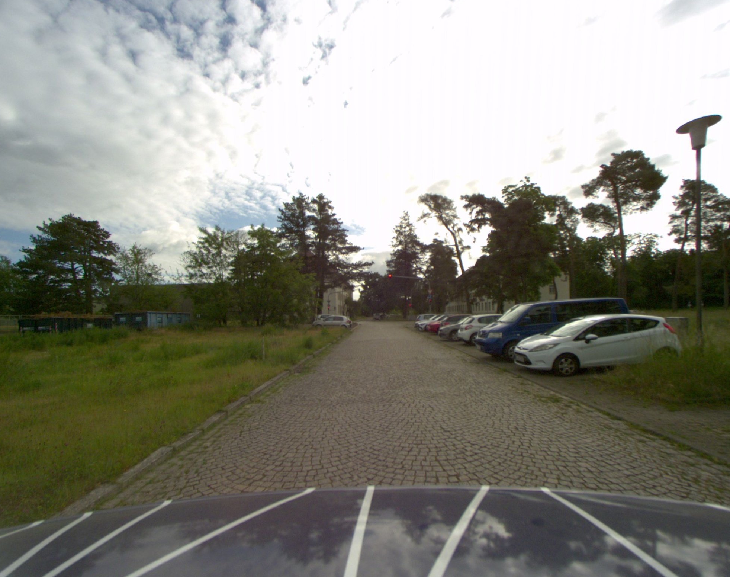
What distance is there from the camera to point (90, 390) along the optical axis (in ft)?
24.1

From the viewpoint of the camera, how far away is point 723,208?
48.2m

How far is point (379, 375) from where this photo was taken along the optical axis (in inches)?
356

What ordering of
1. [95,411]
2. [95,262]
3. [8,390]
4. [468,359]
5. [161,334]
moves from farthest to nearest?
[95,262] → [161,334] → [468,359] → [8,390] → [95,411]

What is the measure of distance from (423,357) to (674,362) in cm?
691

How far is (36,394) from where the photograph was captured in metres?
7.35

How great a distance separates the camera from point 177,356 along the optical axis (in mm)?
11158

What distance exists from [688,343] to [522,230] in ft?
92.4

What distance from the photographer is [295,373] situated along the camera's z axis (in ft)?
32.8

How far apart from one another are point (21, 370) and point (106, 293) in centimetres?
5504

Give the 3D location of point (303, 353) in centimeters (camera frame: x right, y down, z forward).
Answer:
(-239, 255, 1311)

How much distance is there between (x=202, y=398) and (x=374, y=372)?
4.36m

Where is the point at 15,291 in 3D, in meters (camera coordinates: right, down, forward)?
(-59.32, 0.77, 58.99)

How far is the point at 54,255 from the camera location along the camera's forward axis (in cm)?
5377

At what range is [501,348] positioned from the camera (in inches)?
412

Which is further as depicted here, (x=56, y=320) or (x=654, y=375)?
(x=56, y=320)

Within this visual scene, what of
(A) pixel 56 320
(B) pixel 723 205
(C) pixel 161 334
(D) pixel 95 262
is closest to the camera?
(C) pixel 161 334

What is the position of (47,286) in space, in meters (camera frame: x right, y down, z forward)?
(-45.78, -0.09, 50.05)

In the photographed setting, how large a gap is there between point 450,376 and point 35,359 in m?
15.8

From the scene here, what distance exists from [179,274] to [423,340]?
24.0 m

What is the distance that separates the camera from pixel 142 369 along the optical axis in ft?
31.0

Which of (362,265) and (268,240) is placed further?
(362,265)

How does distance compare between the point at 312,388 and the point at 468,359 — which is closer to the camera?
the point at 312,388
